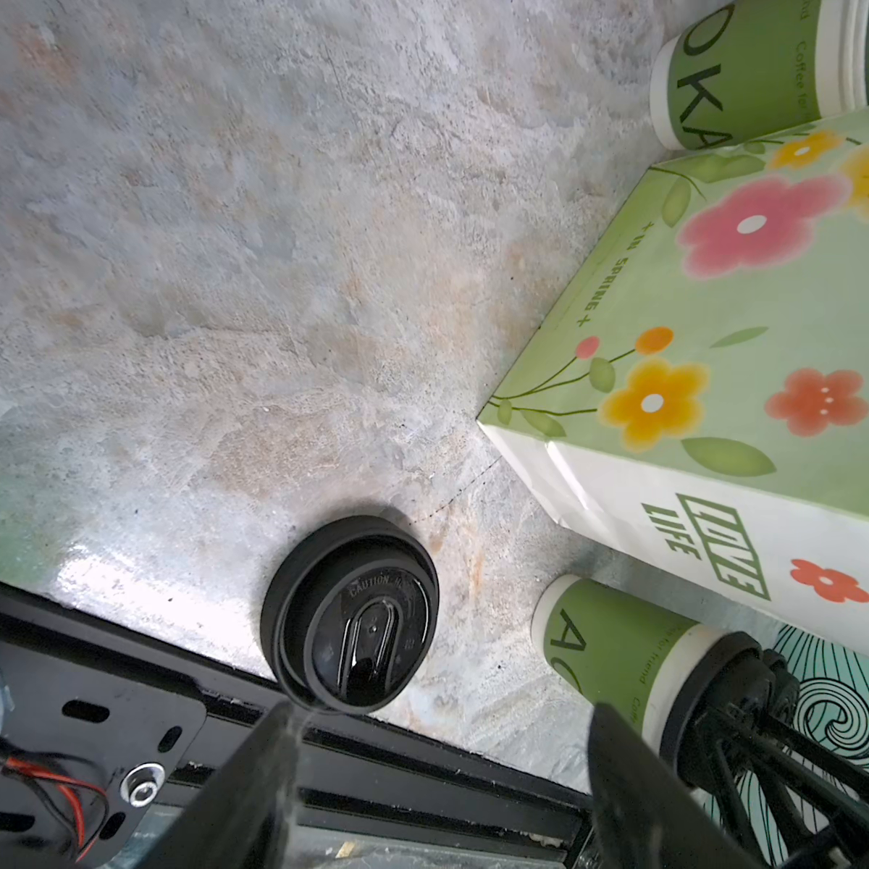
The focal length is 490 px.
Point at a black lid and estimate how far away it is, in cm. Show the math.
Pixel: (349, 613)
Edge pixels: (276, 571), (422, 660)
Span in the image = √((422 − 276)² + (660 − 571)²) = 171 px
Real span ≈ 8.5 cm
Depth = focal length × real span ÷ span in the image = 490 × 8.5 ÷ 171 = 24.4 cm
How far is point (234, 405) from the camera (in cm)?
20.1
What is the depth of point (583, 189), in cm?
29.3
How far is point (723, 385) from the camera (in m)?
0.194
